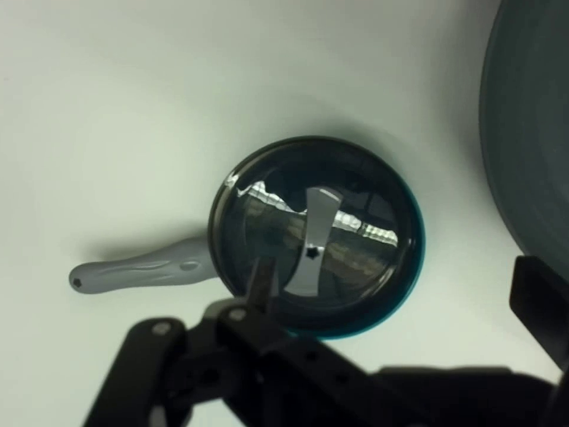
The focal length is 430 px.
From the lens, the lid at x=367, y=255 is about 9.5 inches away.
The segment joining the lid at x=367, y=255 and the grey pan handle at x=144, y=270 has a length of 5.1 inches.
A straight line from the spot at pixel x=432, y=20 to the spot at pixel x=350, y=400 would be 8.3 inches long.
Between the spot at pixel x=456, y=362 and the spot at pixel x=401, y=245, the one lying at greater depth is the spot at pixel x=456, y=362.
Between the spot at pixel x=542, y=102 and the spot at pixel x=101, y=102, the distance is 9.7 inches.
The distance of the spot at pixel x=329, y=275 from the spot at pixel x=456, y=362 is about 4.2 inches.
